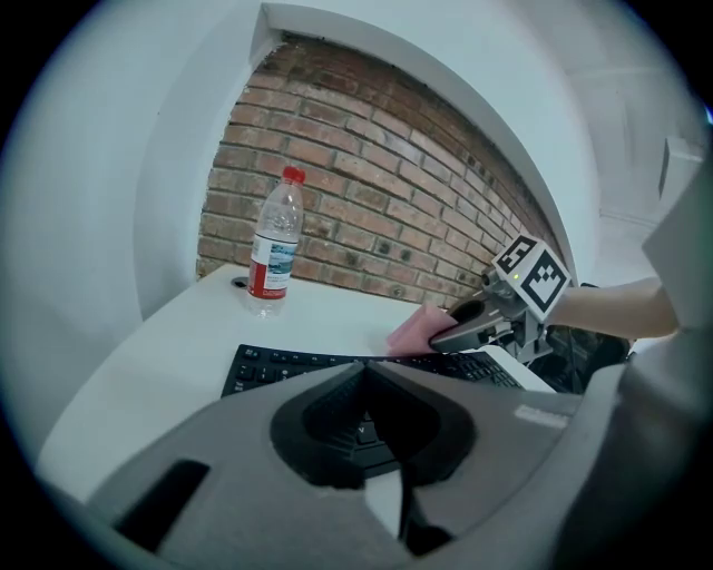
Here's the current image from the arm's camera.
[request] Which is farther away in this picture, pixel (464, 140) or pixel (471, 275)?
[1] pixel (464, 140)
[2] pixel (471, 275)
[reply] [2]
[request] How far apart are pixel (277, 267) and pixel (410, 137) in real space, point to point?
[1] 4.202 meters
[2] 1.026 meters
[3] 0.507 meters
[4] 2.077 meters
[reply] [3]
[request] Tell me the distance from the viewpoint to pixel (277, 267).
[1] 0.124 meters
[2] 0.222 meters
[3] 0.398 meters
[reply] [2]
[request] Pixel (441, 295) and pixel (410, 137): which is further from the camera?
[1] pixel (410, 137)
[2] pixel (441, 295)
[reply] [2]
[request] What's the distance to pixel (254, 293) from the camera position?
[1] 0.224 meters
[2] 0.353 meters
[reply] [1]
